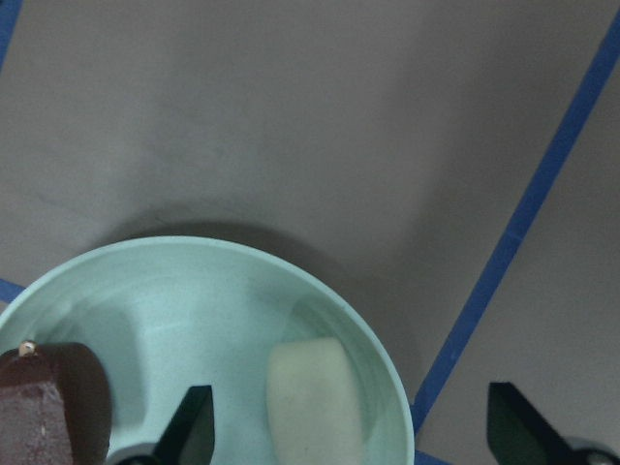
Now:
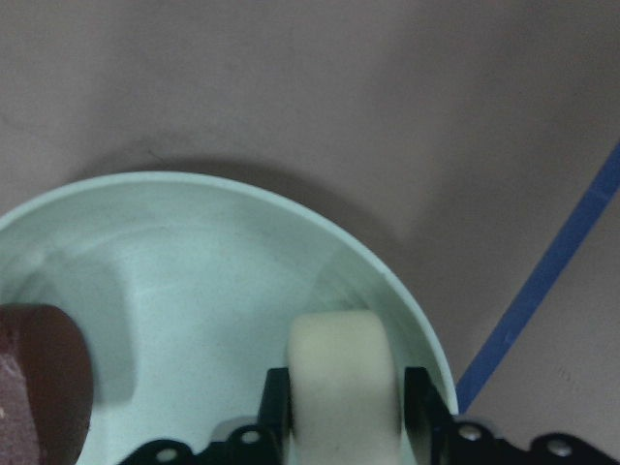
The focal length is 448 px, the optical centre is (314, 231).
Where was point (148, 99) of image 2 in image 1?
[155, 177]
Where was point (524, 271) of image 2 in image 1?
[460, 300]
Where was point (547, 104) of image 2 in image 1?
[465, 169]
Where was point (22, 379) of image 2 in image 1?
[61, 402]
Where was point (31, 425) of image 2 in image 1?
[67, 441]
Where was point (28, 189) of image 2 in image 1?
[59, 250]
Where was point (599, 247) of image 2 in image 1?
[518, 278]
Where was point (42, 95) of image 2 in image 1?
[71, 177]
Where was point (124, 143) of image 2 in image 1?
[136, 212]
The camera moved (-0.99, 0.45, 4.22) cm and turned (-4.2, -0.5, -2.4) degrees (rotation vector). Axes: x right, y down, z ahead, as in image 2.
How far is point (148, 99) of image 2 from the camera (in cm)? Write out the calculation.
Match in image 1: (155, 177)
Lens distortion: small
Corrected for the turn = (155, 177) rotated by (4.2, 0.5, 2.4) degrees = (161, 137)
Disparity in y = 137 - 99 = 38 px
Pixels from centre = 137 - 231 = -94 px
Depth = (focal length · move down - pixels from centre · move ahead) / disparity = (448 · 0.45 - (-94) · 4.22) / 38 = (201.6 - (-396.68)) / 38 = 598.28 / 38 = 15.7 cm
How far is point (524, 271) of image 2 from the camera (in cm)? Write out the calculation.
Match in image 1: (460, 300)
Lens distortion: small
Corrected for the turn = (460, 300) rotated by (4.2, 0.5, 2.4) degrees = (461, 273)
Disparity in x = 461 - 524 = -63 px
Pixels from centre = 461 - 314 = 147 px
Depth = (focal length · move right - pixels from centre · move ahead) / disparity = (448 · (-0.99) - 147 · 4.22) / (-63) = (-443.52 - 620.34) / (-63) = -1063.86 / (-63) = 16.9 cm
